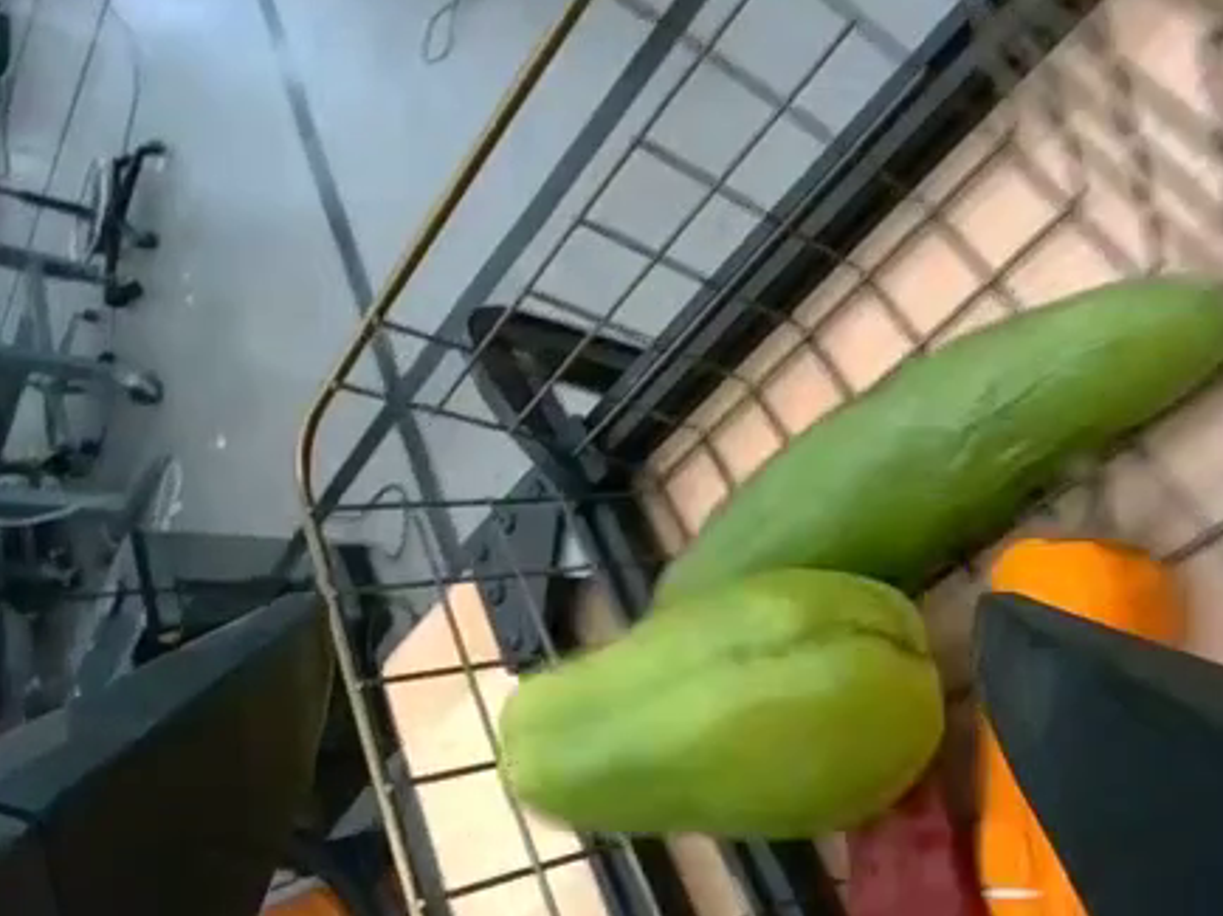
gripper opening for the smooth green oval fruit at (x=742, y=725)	60 mm
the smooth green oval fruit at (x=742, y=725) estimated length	111 mm
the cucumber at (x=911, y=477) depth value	213 mm
